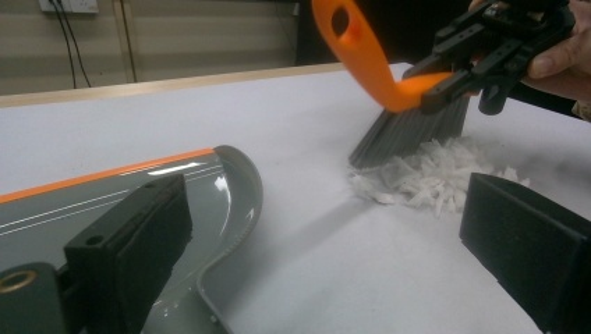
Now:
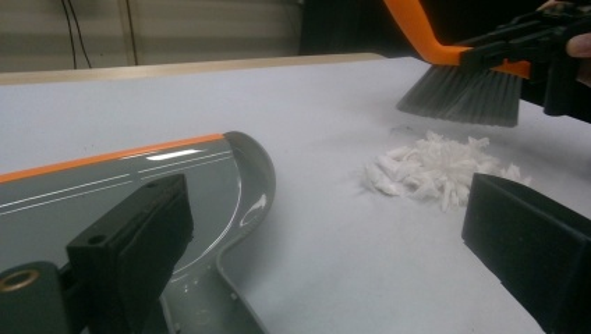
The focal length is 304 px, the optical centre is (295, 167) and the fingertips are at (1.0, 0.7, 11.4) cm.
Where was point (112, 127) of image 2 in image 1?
[102, 146]
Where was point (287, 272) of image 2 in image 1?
[276, 288]
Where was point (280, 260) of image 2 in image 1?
[269, 277]
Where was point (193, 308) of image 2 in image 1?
[171, 331]
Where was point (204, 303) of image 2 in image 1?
[184, 328]
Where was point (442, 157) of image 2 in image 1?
[439, 164]
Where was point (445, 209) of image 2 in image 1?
[441, 215]
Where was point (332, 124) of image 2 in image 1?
[324, 133]
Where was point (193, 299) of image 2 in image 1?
[172, 324]
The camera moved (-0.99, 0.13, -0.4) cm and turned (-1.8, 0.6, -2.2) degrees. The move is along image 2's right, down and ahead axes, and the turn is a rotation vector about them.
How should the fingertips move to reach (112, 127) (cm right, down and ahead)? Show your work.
Same point in image 1: (102, 146)
Lens distortion: small
With the camera's turn undone = (102, 146) rotated by (1.8, -0.6, 2.2) degrees = (98, 129)
Disparity in x = 98 - 112 = -14 px
Pixels from centre = 98 - 295 = -197 px
Depth = (focal length * move right - pixels from centre * move ahead) / disparity = (304 * (-0.99) - (-197) * (-0.4)) / (-14) = (-300.96 - 78.8) / (-14) = -379.76 / (-14) = 27.1 cm
Right of the camera: about -16.6 cm
Down from the camera: about -3.6 cm
Offset = (right, down, depth) - fingertips = (-16.6, -3.6, 27.1) - (1.0, 0.7, 11.4) = (-17.6, -4.3, 15.7) cm
Between the fingers? no
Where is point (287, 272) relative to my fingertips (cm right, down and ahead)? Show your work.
Same point in image 1: (276, 288)
Lens distortion: small
With the camera's turn undone = (276, 288) rotated by (1.8, -0.6, 2.2) degrees = (269, 276)
Disparity in x = 269 - 287 = -18 px
Pixels from centre = 269 - 295 = -26 px
Depth = (focal length * move right - pixels from centre * move ahead) / disparity = (304 * (-0.99) - (-26) * (-0.4)) / (-18) = (-300.96 - 10.4) / (-18) = -311.36 / (-18) = 17.3 cm
Right of the camera = (x - centre x) * depth / focal length = (287 - 295) * 17.3 / 304 = -0.5 cm
Down from the camera = (y - centre y) * depth / focal length = (272 - 167) * 17.3 / 304 = 6.0 cm
Offset = (right, down, depth) - fingertips = (-0.5, 6.0, 17.3) - (1.0, 0.7, 11.4) = (-1.5, 5.3, 5.9) cm
Between the fingers? no
